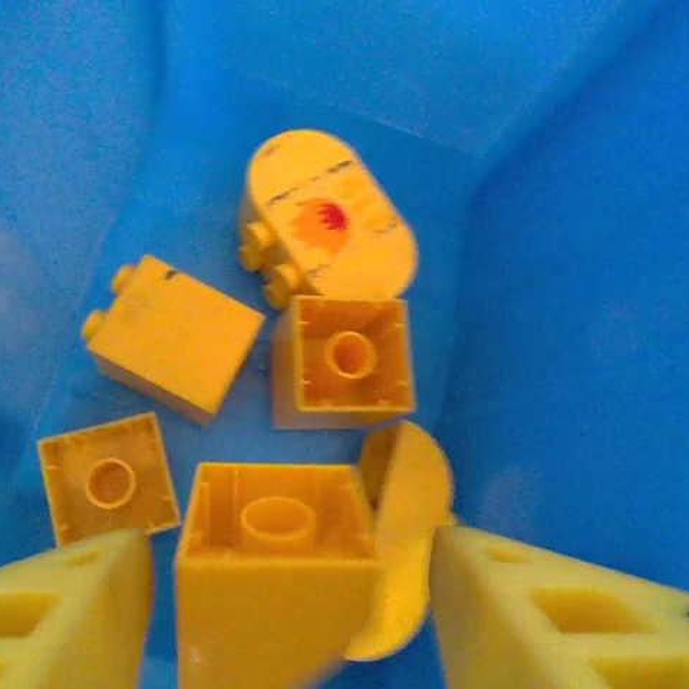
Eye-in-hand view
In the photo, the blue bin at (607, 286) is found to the right of the gripper.
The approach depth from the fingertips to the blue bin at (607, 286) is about 53 mm.
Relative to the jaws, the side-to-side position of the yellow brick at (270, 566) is 3 mm to the left.
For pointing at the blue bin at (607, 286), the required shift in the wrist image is up.
